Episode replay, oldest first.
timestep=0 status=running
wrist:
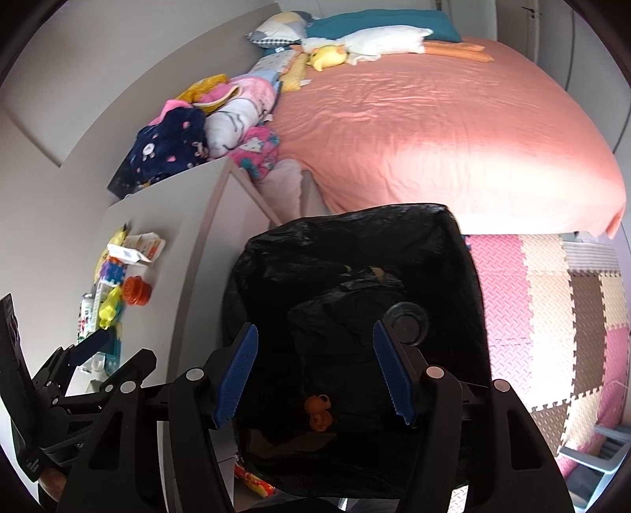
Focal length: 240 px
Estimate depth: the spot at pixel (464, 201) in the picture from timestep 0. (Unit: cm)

69.5cm

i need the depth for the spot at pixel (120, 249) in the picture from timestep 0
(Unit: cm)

27.2cm

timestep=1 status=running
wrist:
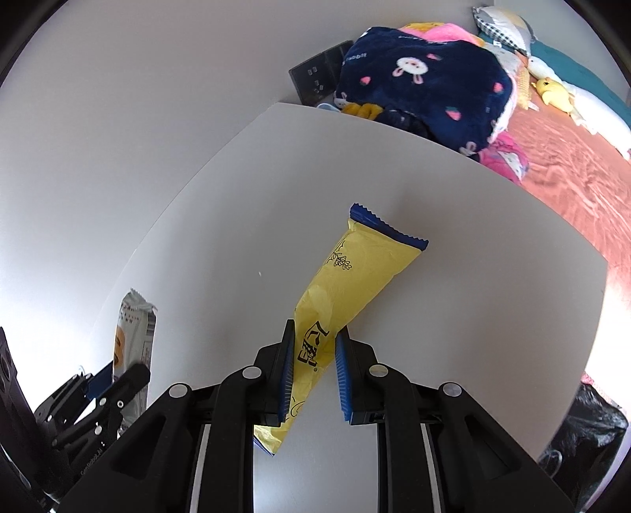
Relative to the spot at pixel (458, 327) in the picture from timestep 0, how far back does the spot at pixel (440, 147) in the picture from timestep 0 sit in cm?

33.6cm

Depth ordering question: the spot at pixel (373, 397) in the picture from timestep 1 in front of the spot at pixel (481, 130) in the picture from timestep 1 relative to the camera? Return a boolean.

true

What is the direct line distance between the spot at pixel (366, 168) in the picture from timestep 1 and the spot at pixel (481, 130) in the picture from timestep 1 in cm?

21.4cm

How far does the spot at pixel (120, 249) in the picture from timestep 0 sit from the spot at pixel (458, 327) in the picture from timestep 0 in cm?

48.2cm

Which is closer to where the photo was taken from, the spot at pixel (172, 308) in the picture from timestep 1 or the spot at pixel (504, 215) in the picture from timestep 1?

the spot at pixel (504, 215) in the picture from timestep 1

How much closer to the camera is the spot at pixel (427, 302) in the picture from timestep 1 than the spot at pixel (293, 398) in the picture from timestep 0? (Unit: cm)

26.9cm

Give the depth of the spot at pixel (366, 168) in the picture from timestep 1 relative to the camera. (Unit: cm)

21.4cm

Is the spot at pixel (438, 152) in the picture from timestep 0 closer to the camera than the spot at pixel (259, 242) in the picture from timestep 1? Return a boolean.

false

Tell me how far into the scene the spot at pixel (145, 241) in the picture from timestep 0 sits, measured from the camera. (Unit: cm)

31.1cm

